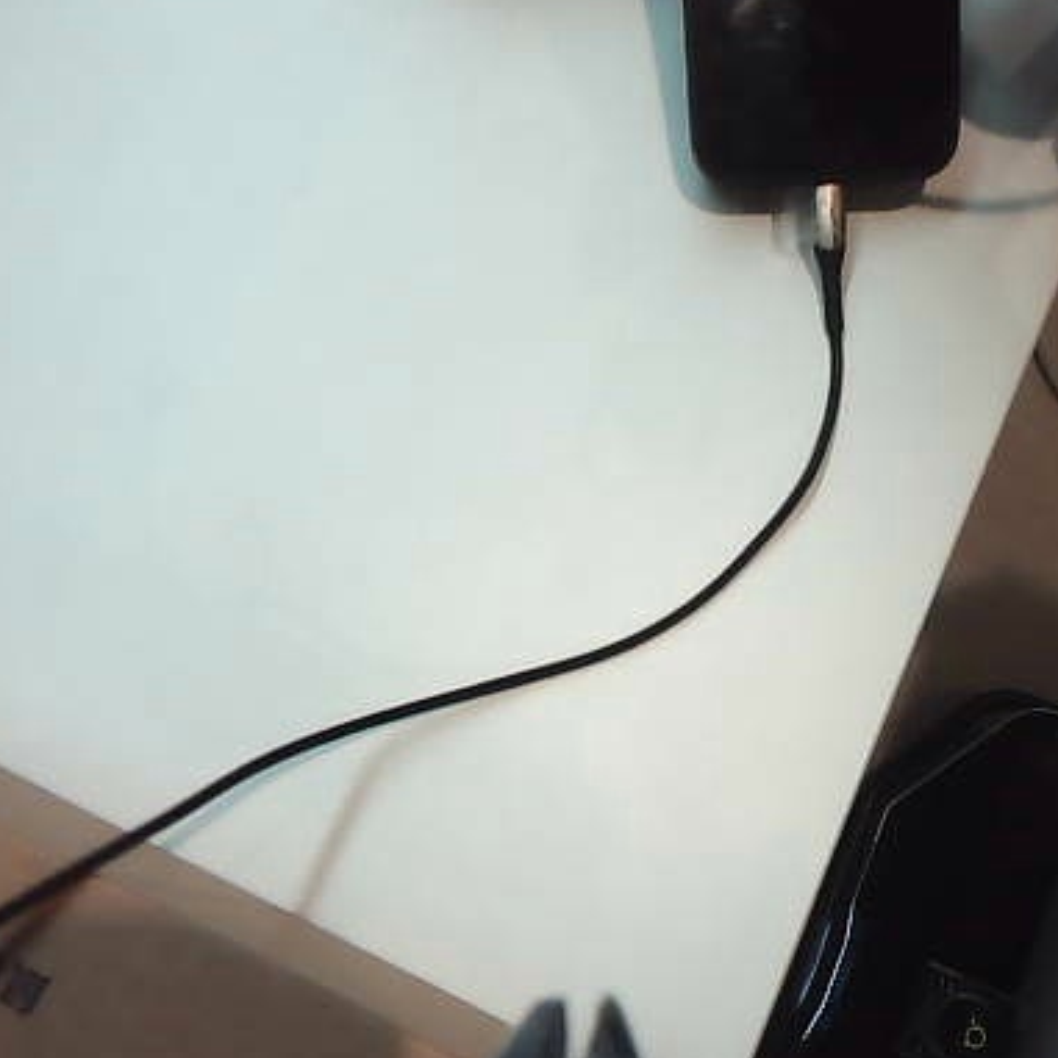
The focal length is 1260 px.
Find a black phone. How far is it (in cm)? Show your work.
Location: (823, 62)
Endpoints: (687, 33), (956, 33)
Apparent size = 956 − 687 = 269 px
True size ≈ 8.2 cm
Depth = focal length × true size / apparent size = 1260 × 8.2 / 269 = 38.4 cm
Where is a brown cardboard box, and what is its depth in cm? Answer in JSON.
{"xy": [168, 1042], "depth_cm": 26.0}
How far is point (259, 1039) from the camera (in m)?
0.263
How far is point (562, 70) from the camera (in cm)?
39.4
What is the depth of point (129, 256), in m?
0.361
